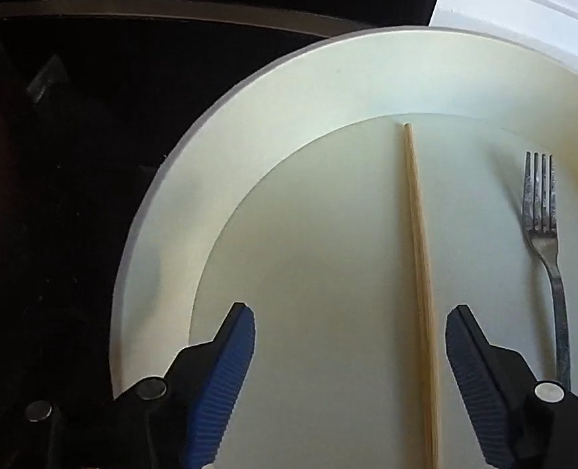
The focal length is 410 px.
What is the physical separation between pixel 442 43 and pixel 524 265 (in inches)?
4.75

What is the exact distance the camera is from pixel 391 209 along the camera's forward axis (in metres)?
0.192

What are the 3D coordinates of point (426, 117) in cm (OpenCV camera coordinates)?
(7.7, -6.6, 21.3)

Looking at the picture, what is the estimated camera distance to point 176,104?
251mm

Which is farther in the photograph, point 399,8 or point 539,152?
point 399,8

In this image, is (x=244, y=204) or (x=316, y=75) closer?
(x=316, y=75)

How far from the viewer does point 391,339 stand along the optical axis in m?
0.167

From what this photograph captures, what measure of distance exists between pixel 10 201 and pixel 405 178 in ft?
0.576

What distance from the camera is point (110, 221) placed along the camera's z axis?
6.65 inches

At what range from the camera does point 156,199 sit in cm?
13.3

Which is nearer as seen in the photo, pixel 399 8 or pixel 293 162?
pixel 293 162

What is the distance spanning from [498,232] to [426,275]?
0.160 feet

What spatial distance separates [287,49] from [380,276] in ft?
0.595

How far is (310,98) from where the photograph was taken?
18.3 centimetres

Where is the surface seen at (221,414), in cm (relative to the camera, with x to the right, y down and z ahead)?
(-1.7, 4.2, 8.8)

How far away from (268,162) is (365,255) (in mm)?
64

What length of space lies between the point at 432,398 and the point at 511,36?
31.7 cm

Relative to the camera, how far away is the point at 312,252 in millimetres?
184

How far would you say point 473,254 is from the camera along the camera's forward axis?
18.2 cm

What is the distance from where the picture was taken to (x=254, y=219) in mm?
190

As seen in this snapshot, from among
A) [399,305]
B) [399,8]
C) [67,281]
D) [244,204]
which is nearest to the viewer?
[67,281]

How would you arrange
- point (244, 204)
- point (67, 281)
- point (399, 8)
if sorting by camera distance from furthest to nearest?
1. point (399, 8)
2. point (244, 204)
3. point (67, 281)

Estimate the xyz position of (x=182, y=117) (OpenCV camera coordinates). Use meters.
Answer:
(-0.069, -0.073, 0.246)
